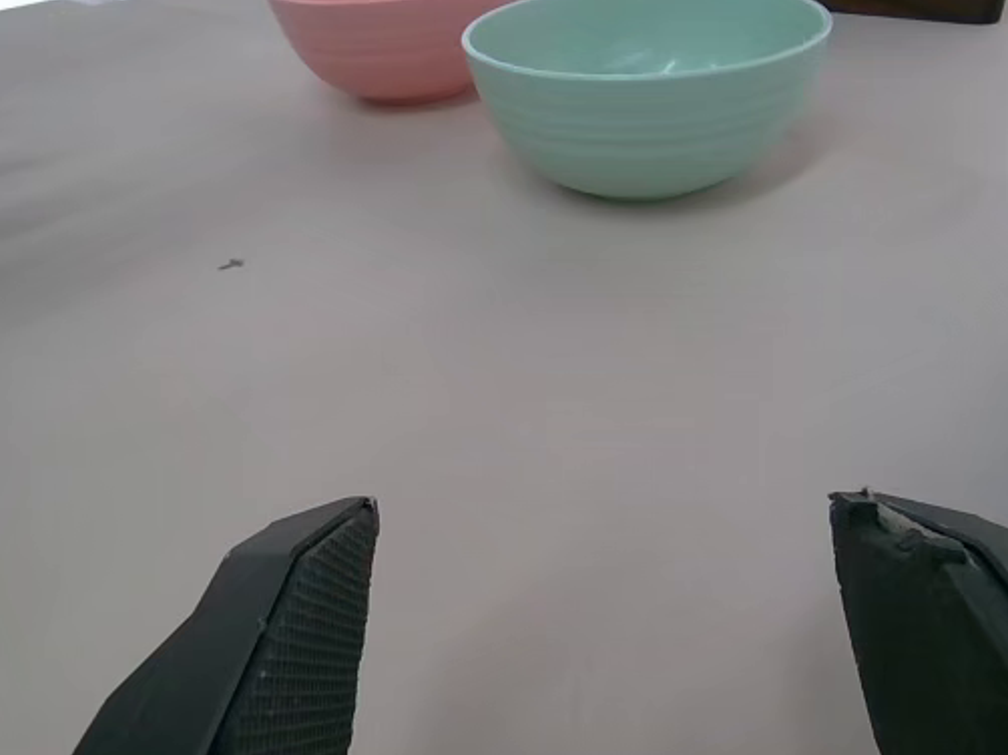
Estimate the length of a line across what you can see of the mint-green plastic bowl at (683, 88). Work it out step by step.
Real span ≈ 10.9 cm
Endpoints: (483, 96), (810, 83)
Span in the image = √((810 − 483)² + (96 − 83)²) = 327 px
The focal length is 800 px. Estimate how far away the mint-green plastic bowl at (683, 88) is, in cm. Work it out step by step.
Depth = focal length × real span ÷ span in the image = 800 × 10.9 ÷ 327 = 26.7 cm
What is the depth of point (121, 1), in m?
0.687
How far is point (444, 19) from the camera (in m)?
0.341
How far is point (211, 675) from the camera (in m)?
0.062
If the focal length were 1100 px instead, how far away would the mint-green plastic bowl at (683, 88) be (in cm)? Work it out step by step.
Depth = focal length × real span ÷ span in the image = 1100 × 10.9 ÷ 327 = 36.7 cm
